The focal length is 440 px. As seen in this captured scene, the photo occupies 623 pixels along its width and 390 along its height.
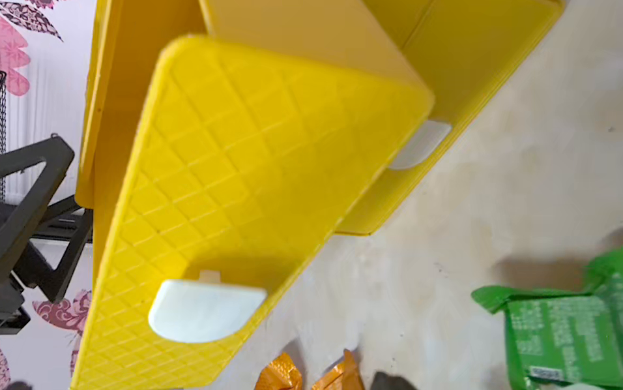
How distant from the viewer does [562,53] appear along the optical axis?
0.859 feet

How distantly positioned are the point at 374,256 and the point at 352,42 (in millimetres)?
269

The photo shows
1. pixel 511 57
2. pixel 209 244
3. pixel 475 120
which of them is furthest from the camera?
pixel 475 120

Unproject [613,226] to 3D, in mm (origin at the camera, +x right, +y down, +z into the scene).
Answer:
(129, 11, 237)

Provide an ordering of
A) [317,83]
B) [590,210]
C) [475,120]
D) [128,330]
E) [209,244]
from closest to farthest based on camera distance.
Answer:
1. [317,83]
2. [209,244]
3. [128,330]
4. [590,210]
5. [475,120]

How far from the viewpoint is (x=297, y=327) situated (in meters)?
0.452

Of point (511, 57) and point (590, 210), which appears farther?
point (511, 57)

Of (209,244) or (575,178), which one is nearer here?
(209,244)

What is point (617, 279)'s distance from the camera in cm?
21.5

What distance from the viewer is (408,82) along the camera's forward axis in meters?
0.112

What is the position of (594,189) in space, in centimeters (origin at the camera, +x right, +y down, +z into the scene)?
(12.6, -0.4, 24.5)

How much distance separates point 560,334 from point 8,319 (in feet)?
0.919

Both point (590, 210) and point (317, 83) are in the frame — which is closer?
point (317, 83)

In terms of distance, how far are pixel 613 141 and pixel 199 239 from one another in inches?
7.99

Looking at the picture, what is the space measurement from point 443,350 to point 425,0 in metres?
0.196

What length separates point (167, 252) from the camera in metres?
0.131

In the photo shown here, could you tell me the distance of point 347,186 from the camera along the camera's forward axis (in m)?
0.133

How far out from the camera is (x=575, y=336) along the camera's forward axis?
22.9cm

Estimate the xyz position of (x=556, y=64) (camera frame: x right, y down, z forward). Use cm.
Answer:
(12.3, -6.6, 26.4)

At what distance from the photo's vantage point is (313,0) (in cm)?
12.1

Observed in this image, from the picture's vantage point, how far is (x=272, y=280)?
159 mm

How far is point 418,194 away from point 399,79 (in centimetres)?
23.1
